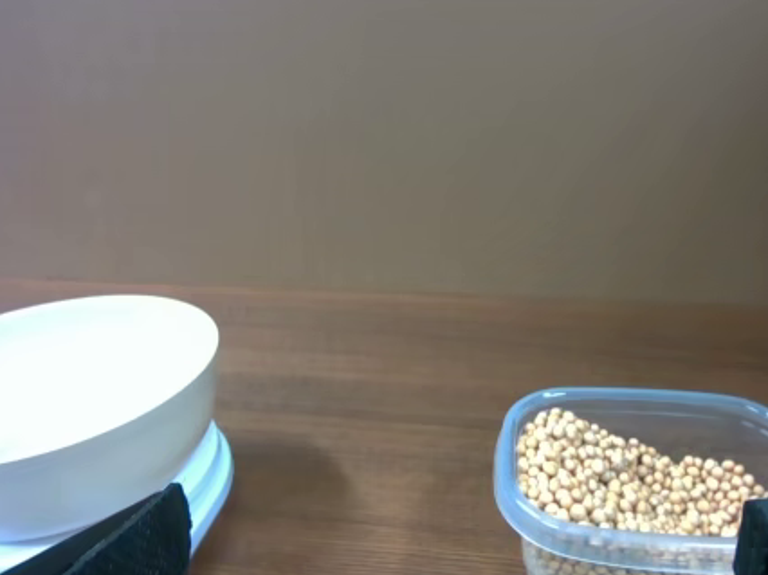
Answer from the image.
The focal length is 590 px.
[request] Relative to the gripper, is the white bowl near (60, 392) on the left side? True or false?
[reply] true
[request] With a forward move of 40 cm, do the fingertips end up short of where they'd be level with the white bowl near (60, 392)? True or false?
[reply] false
